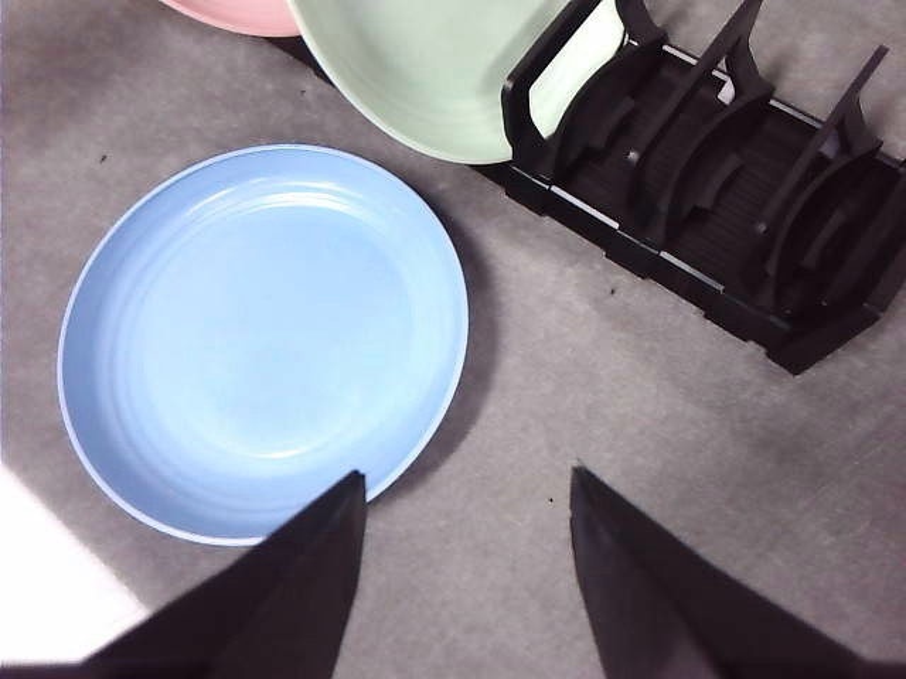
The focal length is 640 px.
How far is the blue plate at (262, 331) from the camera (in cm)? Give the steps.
Real span ≈ 19.6 cm
Opposite edges: (62, 414), (460, 267)
Span in the image = √((460 − 62)² + (414 − 267)²) = 424 px
Distance = focal length × real span / span in the image = 640 × 19.6 / 424 = 29.6 cm
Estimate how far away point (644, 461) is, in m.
0.295
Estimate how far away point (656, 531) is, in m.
0.093
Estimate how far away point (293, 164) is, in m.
0.337
